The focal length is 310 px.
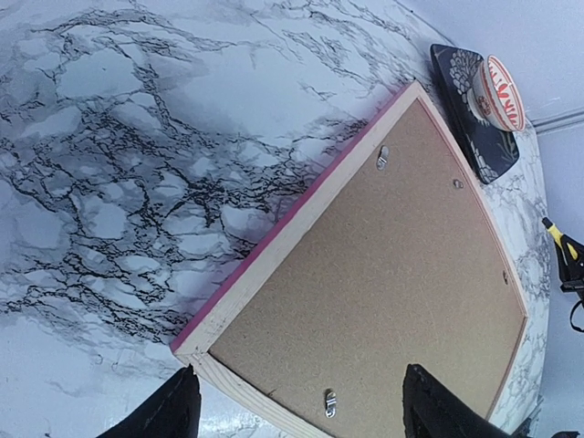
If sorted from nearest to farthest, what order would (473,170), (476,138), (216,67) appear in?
(216,67) < (473,170) < (476,138)

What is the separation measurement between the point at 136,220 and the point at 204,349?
0.279ft

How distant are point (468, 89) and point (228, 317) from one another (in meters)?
0.409

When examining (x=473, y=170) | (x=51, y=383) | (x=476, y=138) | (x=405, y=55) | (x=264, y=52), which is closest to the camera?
(x=51, y=383)

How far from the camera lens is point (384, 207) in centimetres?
24.7

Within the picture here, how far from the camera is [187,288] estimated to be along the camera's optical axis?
6.95 inches

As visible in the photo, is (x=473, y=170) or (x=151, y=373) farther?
(x=473, y=170)

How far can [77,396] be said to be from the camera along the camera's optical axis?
0.132 m

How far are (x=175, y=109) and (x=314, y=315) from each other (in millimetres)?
166

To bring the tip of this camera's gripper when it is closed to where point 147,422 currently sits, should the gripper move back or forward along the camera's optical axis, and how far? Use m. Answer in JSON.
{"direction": "back", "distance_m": 0.034}

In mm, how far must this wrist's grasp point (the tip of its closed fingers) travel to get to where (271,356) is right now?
98

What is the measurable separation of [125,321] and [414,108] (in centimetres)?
31.4

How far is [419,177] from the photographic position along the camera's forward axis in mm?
276

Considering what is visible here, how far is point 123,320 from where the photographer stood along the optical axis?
6.08 inches

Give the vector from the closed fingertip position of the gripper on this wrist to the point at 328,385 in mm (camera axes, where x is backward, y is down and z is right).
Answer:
(-112, 64, 22)

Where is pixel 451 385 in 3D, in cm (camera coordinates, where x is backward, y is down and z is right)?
(-28.4, 17.9, 17.2)

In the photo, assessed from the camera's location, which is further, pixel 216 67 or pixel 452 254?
pixel 452 254

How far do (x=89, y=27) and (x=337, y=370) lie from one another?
1.009ft

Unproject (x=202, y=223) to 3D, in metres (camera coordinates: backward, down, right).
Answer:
(-0.186, -0.001, -0.060)

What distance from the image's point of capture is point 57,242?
0.140 m

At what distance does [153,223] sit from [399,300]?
19.9 cm

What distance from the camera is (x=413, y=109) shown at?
286 millimetres

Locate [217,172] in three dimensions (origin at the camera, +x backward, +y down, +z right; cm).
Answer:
(-19.4, -3.5, -5.2)

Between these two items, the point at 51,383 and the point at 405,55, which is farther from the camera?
the point at 405,55

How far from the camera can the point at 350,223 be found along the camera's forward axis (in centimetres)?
22.7

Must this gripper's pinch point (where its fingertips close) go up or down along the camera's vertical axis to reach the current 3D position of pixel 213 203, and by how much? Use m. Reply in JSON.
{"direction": "up", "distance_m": 0.067}

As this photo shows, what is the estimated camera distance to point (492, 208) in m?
0.384
